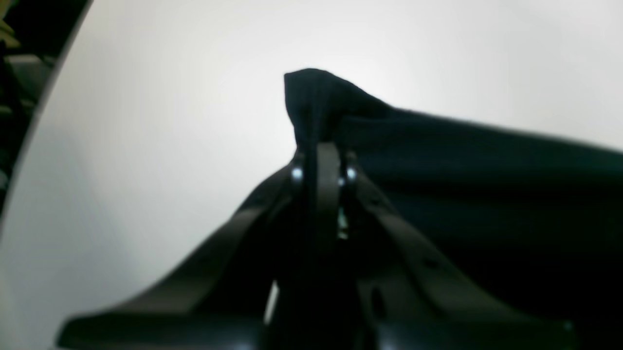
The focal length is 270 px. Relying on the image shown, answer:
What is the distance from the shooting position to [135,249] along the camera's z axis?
210 millimetres

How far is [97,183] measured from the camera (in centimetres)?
22.7

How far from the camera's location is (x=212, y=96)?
9.62 inches

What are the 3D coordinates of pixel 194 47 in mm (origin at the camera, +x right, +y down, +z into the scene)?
(-121, -129, 261)

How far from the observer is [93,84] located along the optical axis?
0.255 m

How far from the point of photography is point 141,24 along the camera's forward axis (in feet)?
0.890

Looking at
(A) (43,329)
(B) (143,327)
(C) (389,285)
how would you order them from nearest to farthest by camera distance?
(B) (143,327) → (C) (389,285) → (A) (43,329)

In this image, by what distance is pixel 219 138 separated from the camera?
0.232 m

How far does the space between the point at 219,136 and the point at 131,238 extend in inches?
4.28

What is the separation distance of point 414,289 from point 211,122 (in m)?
0.226

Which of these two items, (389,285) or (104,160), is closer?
(389,285)

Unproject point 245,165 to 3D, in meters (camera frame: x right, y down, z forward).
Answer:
(-0.060, -0.011, 0.223)

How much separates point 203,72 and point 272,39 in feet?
0.243

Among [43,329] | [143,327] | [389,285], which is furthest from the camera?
[43,329]

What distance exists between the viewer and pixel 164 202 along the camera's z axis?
219 millimetres

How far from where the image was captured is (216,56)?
0.257 metres

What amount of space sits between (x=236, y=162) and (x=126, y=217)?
0.100 m

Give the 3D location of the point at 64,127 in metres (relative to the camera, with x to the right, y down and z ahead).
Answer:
(-0.237, -0.048, 0.245)

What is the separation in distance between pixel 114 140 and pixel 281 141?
0.153 meters

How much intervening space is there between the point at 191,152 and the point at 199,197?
0.042 metres

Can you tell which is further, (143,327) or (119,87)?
(119,87)

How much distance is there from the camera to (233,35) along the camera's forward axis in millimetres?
261
